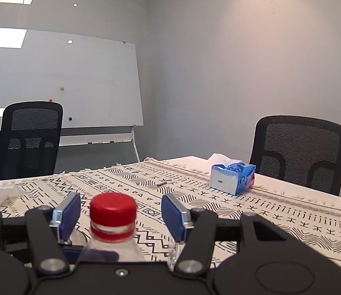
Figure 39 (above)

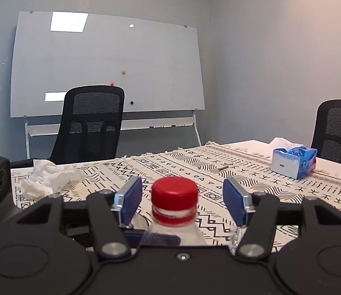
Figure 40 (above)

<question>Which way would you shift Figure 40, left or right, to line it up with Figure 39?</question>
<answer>Left.</answer>
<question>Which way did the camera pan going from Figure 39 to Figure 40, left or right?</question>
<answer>Left.</answer>
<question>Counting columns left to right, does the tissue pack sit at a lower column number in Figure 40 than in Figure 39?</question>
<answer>No.</answer>
